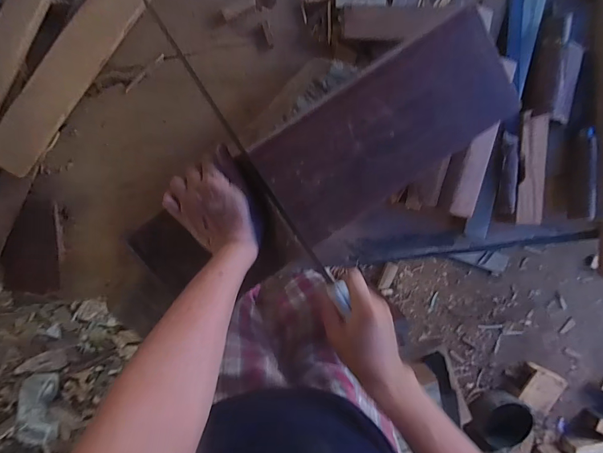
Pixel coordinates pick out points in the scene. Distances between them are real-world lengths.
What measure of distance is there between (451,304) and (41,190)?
1.284 meters

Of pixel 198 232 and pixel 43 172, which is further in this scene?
pixel 43 172

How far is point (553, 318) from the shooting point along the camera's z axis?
1.314 meters

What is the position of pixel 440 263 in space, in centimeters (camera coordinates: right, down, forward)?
(52.9, 14.1, 124.7)

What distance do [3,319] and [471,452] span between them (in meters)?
1.501

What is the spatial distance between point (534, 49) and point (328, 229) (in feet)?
1.325

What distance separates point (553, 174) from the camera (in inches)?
20.48

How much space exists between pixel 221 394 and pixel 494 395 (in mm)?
1302

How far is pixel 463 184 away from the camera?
1.537 ft

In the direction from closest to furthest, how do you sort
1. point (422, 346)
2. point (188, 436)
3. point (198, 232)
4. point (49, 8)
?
point (188, 436)
point (198, 232)
point (49, 8)
point (422, 346)

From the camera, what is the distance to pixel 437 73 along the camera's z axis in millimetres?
390

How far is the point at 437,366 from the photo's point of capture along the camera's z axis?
77.6 cm

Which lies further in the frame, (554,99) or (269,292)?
(269,292)

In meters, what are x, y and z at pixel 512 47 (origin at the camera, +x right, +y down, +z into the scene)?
(0.303, -0.258, 0.473)

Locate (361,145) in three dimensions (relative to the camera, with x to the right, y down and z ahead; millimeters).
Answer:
(72, -99, 402)

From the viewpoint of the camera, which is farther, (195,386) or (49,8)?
(49,8)

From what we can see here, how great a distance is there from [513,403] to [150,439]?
59.55 inches

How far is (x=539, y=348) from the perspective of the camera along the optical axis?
4.318 ft

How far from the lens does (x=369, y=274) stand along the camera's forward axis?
3.990 feet

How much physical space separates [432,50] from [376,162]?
0.463 ft

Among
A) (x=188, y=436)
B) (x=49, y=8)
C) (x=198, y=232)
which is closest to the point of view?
(x=188, y=436)

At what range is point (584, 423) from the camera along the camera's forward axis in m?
1.351

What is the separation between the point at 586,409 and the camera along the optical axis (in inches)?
52.65
